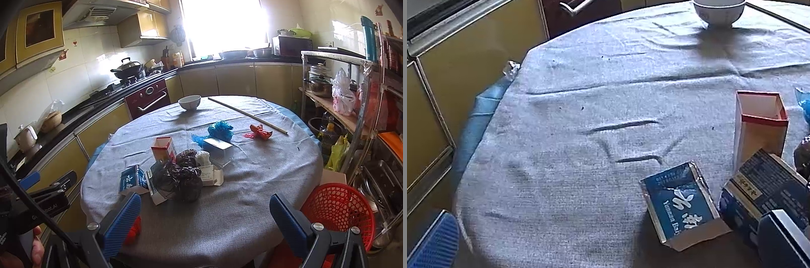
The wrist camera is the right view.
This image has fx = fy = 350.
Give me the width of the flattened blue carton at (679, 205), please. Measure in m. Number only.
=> 0.056
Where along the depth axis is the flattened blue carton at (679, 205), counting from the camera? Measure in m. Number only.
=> 0.287
